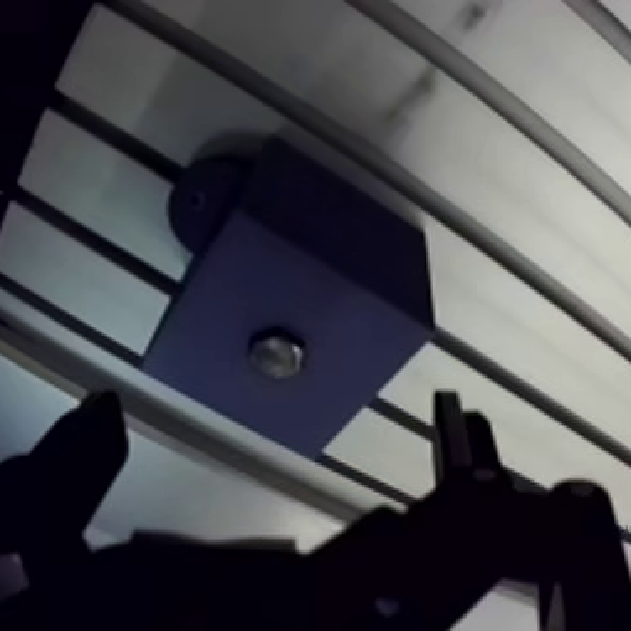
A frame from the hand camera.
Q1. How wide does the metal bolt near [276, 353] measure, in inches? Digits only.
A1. 0.7

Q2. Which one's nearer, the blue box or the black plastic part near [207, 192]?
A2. blue box

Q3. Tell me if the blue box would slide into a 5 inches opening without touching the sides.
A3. yes

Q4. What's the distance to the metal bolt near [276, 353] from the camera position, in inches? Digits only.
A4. 8.2

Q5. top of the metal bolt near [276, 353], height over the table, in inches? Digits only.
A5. 2.9

